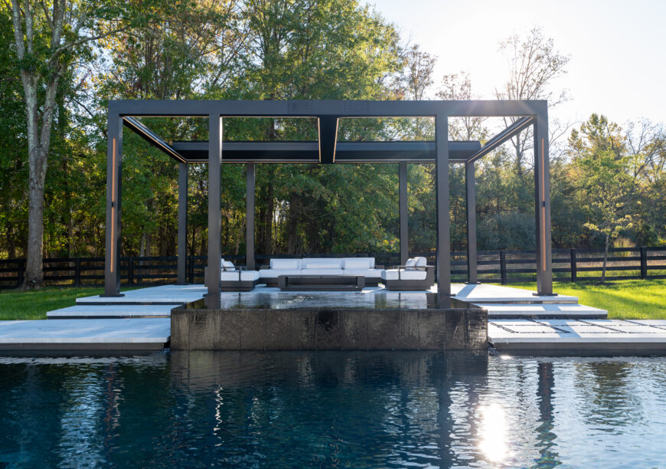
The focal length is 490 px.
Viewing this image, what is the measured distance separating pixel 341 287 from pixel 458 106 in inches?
178

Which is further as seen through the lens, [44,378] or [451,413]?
[44,378]

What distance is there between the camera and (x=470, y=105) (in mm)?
8484

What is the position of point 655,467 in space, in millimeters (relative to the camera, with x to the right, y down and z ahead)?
(1859, 1339, 2842)

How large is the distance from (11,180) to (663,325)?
19419mm

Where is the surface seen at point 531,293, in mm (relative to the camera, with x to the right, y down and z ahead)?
(3751, 1120, 9312)

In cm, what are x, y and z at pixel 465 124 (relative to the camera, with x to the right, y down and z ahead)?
(663, -551, 2475)

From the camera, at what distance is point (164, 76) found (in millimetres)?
18219

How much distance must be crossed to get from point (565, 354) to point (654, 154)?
23808mm

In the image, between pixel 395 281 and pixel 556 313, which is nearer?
pixel 556 313

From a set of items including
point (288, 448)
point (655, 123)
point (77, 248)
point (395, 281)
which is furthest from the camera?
point (655, 123)

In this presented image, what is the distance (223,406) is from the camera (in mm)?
3887

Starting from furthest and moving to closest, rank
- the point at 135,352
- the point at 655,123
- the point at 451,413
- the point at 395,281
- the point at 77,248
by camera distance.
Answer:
1. the point at 655,123
2. the point at 77,248
3. the point at 395,281
4. the point at 135,352
5. the point at 451,413

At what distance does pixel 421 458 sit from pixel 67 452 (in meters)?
2.17

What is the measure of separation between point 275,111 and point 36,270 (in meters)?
11.9

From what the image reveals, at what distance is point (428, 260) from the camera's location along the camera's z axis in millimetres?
20719

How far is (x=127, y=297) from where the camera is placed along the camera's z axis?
361 inches

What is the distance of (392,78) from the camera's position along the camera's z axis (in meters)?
23.3

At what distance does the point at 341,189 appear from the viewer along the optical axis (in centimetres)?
1705

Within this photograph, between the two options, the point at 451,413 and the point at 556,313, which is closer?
the point at 451,413

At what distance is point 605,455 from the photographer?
3.00 metres

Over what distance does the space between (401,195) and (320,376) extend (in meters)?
9.12

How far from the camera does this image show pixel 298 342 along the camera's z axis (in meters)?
6.11
